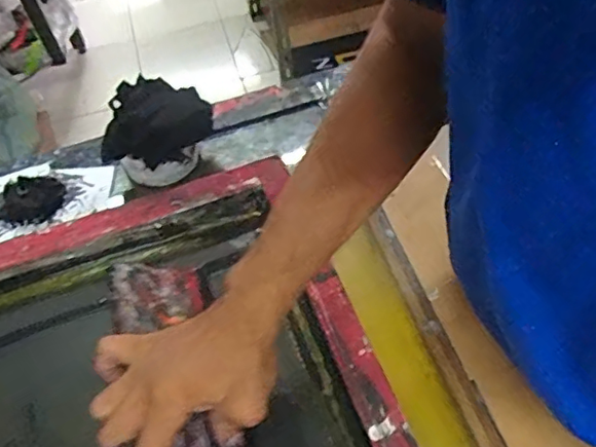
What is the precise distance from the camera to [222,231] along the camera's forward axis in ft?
1.822

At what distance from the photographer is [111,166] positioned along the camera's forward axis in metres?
0.607

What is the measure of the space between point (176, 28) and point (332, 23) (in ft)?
1.631

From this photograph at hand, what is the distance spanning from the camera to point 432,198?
574mm

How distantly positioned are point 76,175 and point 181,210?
0.140 m

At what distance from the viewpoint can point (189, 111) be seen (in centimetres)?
56.7

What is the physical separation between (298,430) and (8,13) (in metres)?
1.481

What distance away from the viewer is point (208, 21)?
1909 mm

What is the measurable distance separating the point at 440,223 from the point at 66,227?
0.341m

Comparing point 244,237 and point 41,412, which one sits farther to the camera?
point 244,237

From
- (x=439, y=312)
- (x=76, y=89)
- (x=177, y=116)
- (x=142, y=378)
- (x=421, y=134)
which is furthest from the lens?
(x=76, y=89)

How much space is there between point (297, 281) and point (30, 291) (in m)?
0.267

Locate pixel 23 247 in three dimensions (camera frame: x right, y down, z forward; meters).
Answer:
(-0.243, 0.021, 0.519)

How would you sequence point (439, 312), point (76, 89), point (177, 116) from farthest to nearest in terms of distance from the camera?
point (76, 89) → point (177, 116) → point (439, 312)

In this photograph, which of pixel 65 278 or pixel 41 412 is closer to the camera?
pixel 41 412

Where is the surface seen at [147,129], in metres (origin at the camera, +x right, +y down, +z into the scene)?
(-0.139, -0.087, 0.544)

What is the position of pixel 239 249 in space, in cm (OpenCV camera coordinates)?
(-5.4, 2.4, 54.8)

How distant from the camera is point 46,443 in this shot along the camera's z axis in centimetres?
45.3

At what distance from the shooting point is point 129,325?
44.7 cm

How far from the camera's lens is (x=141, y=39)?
177.8 cm

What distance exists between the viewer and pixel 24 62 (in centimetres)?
146.9

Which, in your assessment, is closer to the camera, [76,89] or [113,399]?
[113,399]

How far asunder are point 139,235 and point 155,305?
9.7cm
